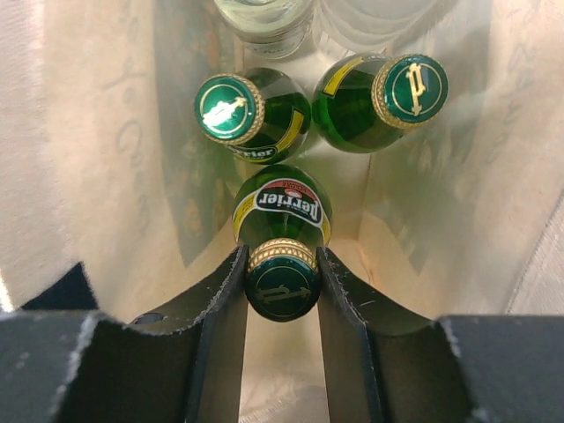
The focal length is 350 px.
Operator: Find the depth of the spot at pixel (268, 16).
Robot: Around 20.3 cm
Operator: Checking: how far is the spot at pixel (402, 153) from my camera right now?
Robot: Around 25.2 cm
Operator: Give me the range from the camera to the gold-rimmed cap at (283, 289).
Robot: Around 12.1 cm
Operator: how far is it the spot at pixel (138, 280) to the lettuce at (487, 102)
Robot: I'd need a view that shows the lettuce, and this one doesn't.
